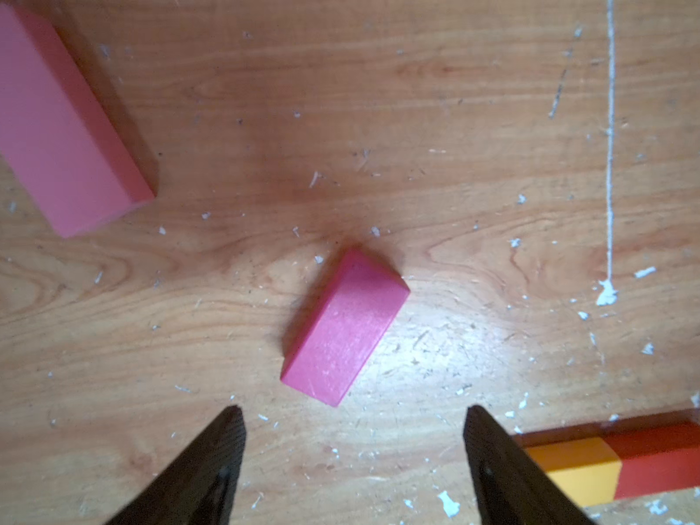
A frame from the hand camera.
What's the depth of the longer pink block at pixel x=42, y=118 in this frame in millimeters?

94 millimetres.

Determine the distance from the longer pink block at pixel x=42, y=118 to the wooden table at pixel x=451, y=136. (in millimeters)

142 millimetres.

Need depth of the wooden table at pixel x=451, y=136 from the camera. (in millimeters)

118 millimetres.

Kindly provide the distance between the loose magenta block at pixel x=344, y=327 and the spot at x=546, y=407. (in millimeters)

126 millimetres.

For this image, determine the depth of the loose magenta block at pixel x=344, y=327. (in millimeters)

121 millimetres.

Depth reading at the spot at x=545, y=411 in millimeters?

161 millimetres.

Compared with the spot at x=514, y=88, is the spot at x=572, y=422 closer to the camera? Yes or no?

No.

